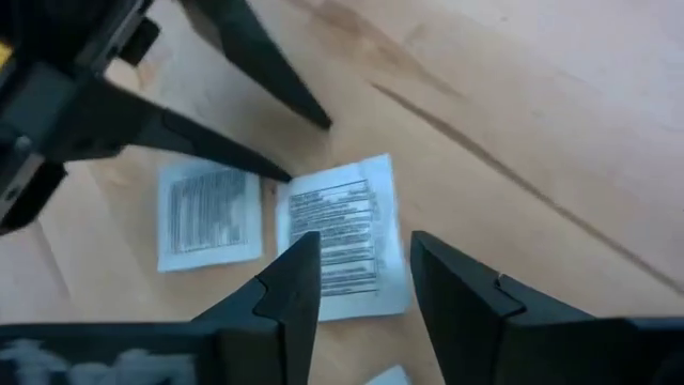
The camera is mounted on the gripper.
I'm trying to figure out if the spot at column 103, row 124 or the spot at column 91, row 213 is closer to the camera. Which? Answer in JSON. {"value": "spot at column 103, row 124"}
How far do you reckon the spot at column 420, row 286 is from the spot at column 103, row 124, in centimetres? Answer in JSON. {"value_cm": 10.8}
Give me the depth of the spot at column 414, row 21. Use centimetres. Answer in JSON. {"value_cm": 14.4}
Estimate depth: the spot at column 232, row 262. Use centimetres. Answer in JSON. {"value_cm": 14.4}
At what distance from the camera does the spot at column 420, row 286 appear, in centimetres? Answer in JSON. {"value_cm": 9.8}
If I drew a straight line from the spot at column 429, row 157 to the spot at column 232, row 262, how long would it be, in centimetres? Answer in JSON. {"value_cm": 8.9}
Depth to the spot at column 429, row 157, please. Use centimetres. Answer in JSON. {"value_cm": 12.5}
